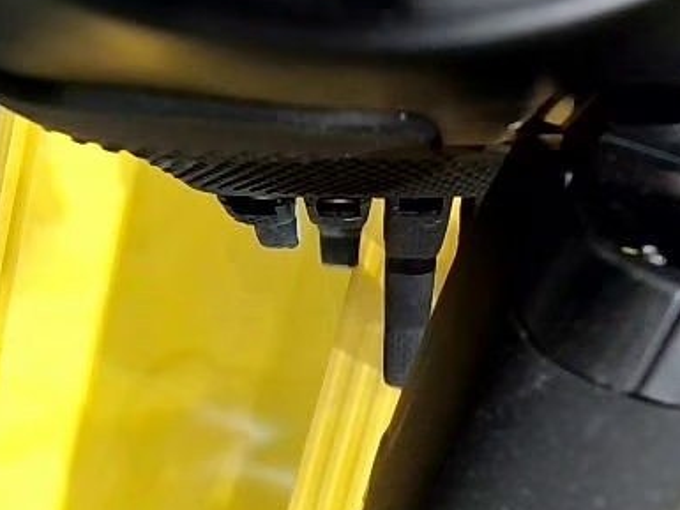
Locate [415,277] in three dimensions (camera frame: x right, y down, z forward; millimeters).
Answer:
(22, 7, 150)

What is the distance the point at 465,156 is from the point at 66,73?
0.158ft

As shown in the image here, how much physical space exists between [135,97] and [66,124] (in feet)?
0.04

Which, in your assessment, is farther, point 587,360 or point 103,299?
point 103,299

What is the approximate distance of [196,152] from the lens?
0.240ft

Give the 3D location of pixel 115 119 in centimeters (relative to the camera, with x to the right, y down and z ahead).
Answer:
(-2.6, -1.6, 6.6)

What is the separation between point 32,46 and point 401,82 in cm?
3.6

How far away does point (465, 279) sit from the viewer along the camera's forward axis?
0.218 feet

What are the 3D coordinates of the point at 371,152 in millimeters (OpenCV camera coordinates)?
(4, -13, 68)

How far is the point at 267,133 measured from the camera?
0.213 feet

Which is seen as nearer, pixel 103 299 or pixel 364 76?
pixel 364 76

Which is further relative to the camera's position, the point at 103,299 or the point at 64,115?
the point at 103,299

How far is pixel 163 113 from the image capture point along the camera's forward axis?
64 mm

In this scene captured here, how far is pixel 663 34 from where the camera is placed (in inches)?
1.88

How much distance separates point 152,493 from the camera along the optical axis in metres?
0.48

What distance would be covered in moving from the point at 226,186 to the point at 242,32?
0.150 feet

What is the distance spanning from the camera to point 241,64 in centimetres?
5.4

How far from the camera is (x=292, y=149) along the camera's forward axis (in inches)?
2.69

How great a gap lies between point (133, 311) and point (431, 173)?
424 millimetres

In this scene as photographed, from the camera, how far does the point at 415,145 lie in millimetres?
65
